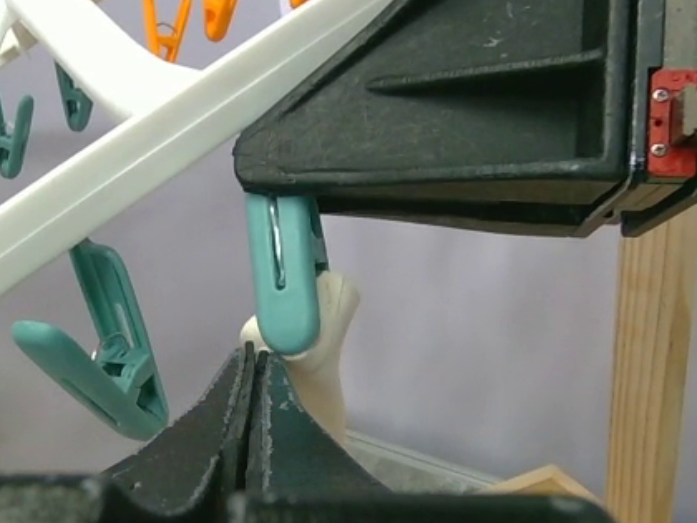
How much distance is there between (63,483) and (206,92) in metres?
0.123

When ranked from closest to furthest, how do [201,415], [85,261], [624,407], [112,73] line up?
[201,415] < [85,261] < [112,73] < [624,407]

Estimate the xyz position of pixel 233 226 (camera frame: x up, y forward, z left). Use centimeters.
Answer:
(3.7, 68.6, 12.3)

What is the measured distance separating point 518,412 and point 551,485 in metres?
0.109

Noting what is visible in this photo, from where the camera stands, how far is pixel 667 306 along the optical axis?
41.6 cm

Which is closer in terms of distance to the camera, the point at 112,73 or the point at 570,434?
the point at 112,73

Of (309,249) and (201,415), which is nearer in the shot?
(201,415)

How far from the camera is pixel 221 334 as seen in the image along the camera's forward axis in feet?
2.264

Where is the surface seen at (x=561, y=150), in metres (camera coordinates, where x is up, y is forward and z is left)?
(0.021, 0.129, -0.040)

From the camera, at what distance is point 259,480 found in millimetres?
76

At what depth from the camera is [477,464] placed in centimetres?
72.4

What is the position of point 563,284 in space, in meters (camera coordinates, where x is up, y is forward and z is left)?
(-0.022, 0.612, -0.194)

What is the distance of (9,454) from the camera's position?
0.486 metres

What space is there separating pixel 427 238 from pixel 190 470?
0.605 meters

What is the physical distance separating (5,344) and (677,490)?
1.972 feet

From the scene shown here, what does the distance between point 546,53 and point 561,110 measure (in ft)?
0.038

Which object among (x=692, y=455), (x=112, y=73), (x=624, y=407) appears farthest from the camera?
(x=692, y=455)

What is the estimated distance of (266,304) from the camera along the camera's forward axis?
14.4 centimetres

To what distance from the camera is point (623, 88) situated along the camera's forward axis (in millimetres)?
121

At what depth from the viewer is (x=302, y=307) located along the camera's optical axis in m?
0.142

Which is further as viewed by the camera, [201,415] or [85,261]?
[85,261]

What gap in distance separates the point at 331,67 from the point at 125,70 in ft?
0.230

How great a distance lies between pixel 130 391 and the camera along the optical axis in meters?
0.161
